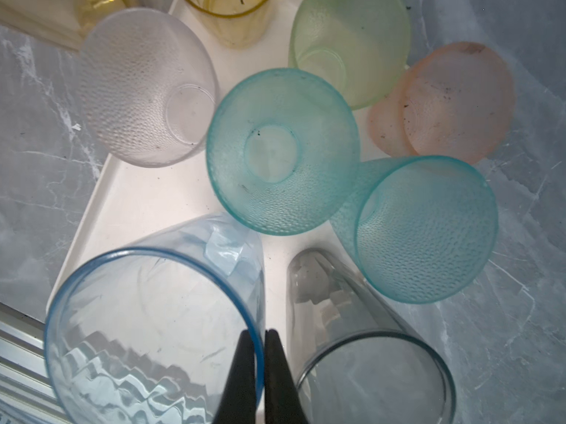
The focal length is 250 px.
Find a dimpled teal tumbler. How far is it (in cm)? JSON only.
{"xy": [283, 147], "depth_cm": 12.7}
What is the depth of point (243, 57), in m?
0.222
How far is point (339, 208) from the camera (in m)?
0.133
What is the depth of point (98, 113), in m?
0.139
